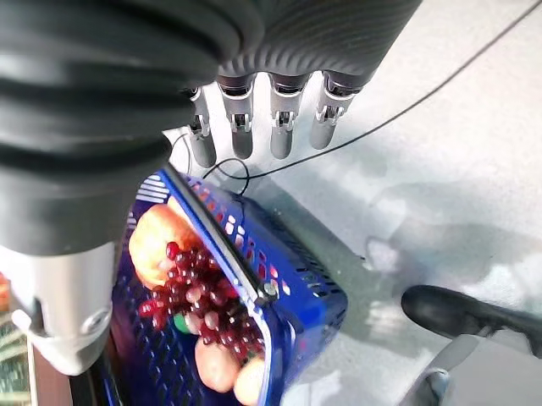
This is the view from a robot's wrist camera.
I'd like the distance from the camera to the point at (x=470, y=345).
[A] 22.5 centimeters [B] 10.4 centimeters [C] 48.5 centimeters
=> [A] 22.5 centimeters
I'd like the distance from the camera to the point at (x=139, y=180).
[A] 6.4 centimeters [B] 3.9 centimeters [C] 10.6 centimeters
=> [A] 6.4 centimeters
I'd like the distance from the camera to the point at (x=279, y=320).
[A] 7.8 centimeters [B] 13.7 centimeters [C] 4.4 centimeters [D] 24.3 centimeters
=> [D] 24.3 centimeters
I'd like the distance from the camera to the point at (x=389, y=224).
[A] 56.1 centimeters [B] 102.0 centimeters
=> [A] 56.1 centimeters
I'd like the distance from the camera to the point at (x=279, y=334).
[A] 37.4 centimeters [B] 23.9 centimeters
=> [B] 23.9 centimeters
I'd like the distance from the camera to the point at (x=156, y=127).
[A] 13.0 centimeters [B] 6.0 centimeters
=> [B] 6.0 centimeters
